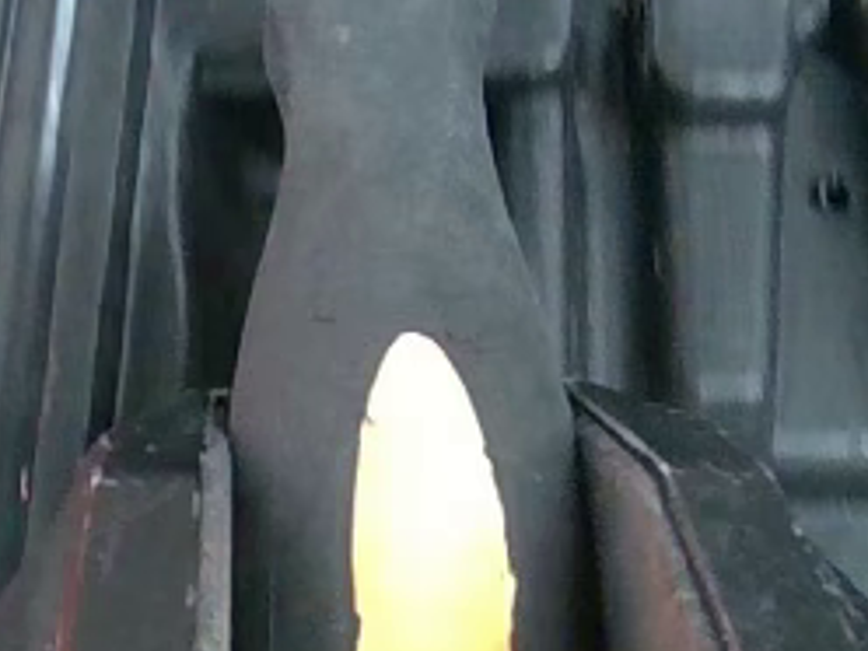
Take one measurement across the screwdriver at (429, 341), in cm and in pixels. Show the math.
Physical size ~ 1.9 cm
Edge pixels: (242, 343), (550, 341)
Size in the image = sqrt((550 - 242)**2 + (343 - 341)**2) = 308 px
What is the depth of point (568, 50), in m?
0.123
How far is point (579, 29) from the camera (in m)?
0.127
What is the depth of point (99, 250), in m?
0.115
